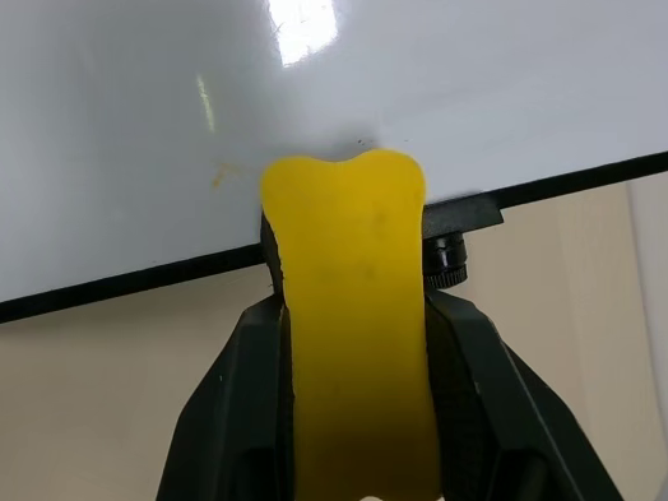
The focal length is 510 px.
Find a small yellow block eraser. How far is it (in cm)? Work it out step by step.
Pixel: (346, 217)
Endpoints: (340, 162), (366, 496)
Span in the image = √((366 - 340)² + (496 - 162)²) = 335 px
True span ≈ 5.5 cm
Distance from the camera = focal length × true span / span in the image = 510 × 5.5 / 335 = 8.4 cm
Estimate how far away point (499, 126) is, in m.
0.102
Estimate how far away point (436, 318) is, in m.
0.081
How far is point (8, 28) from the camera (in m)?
0.090
